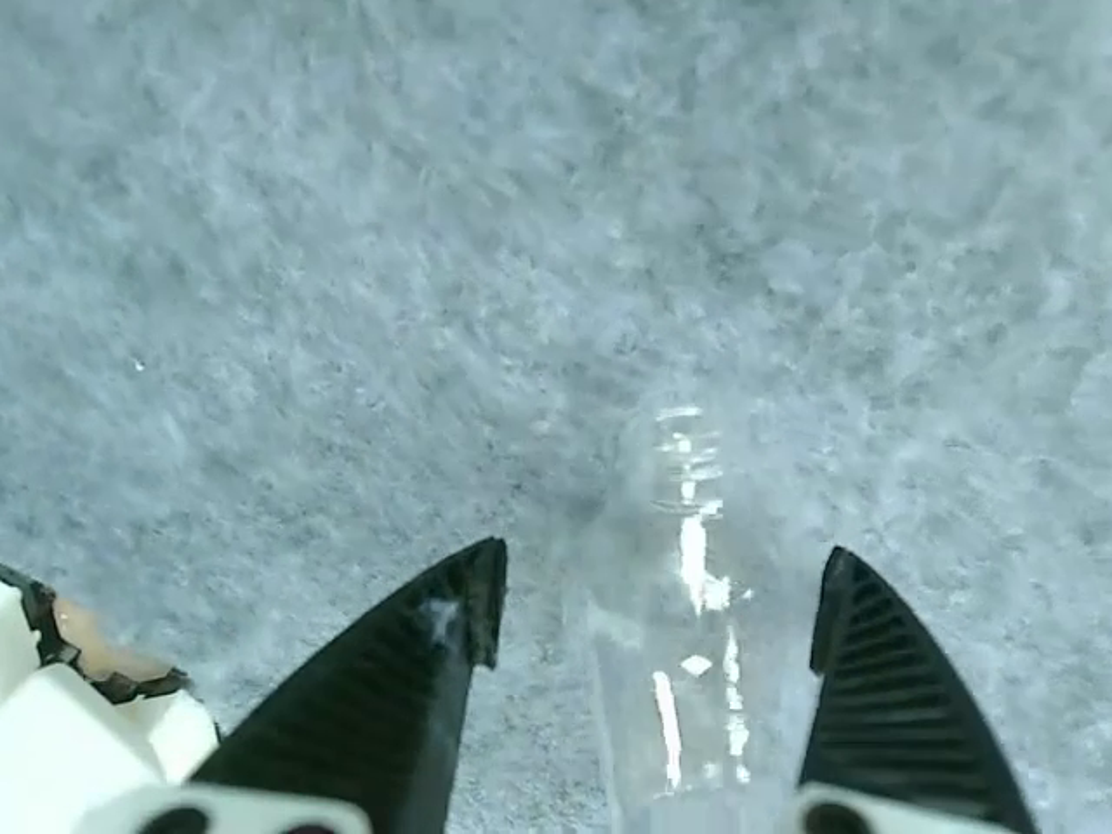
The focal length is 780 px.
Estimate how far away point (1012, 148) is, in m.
0.112
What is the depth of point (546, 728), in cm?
18.4
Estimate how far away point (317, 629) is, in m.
0.180
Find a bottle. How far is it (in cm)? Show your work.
Position in the image: (666, 608)
Opposite edges: (574, 627), (760, 616)
Size in pixels = √((760 - 574)² + (627 - 616)²) = 186 px
Actual size ≈ 3.9 cm
Depth = focal length · actual size / size in pixels = 780 · 3.9 / 186 = 16.4 cm
